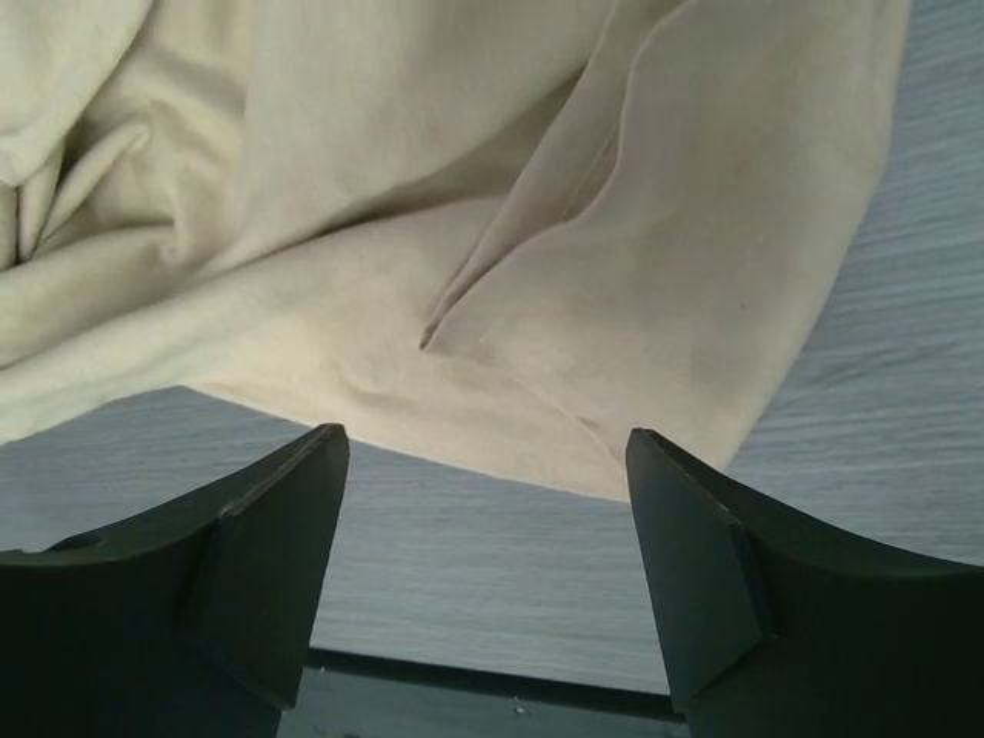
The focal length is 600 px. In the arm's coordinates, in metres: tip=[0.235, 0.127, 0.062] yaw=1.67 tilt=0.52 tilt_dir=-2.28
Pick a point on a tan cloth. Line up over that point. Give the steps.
Tan cloth: pixel (483, 234)
Where the gripper would land: (546, 351)
Offset right in the picture ~ -0.018 m
Offset up in the picture ~ 0.037 m
Picture right, in the arm's axes = (cos(yaw), sin(yaw)) = (cos(1.67), sin(1.67)) = (-0.099, 0.995)
Picture up, in the arm's axes = (-sin(yaw), cos(yaw)) = (-0.995, -0.099)
Move = offset right * picture right + offset up * picture up = -0.018 * (-0.099, 0.995) + 0.037 * (-0.995, -0.099) = (-0.035, -0.022) m
Goal = tip + move = (0.235, 0.127) + (-0.035, -0.022) = (0.200, 0.105) m
Length of the move = sqrt((-0.035)**2 + (-0.022)**2) = 0.041 m
Already lined up (within 0.02 m)? 0.041 >= 0.02, so no
